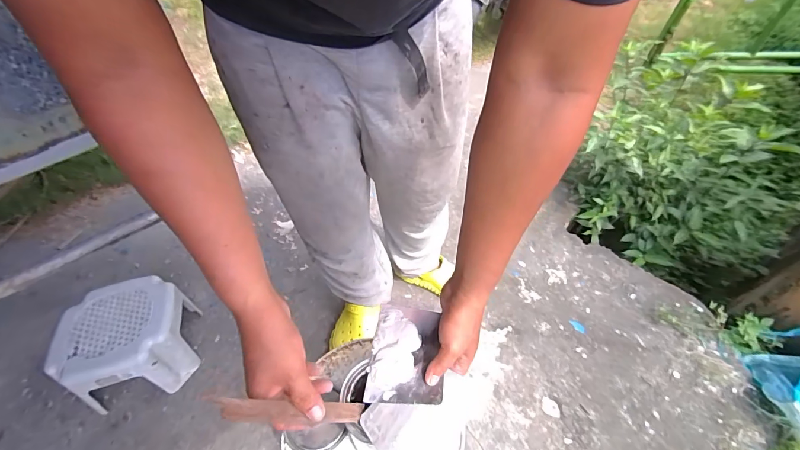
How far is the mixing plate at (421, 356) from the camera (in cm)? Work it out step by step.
Opposite edges: (410, 307), (408, 403)
Actual size ≈ 13.0 cm
Size in pixels = √((410 − 408)² + (403 − 307)²) = 96 px
Focal length ≈ 360 px
Depth = focal length × actual size ÷ size in pixels = 360 × 13.0 ÷ 96 = 48.8 cm
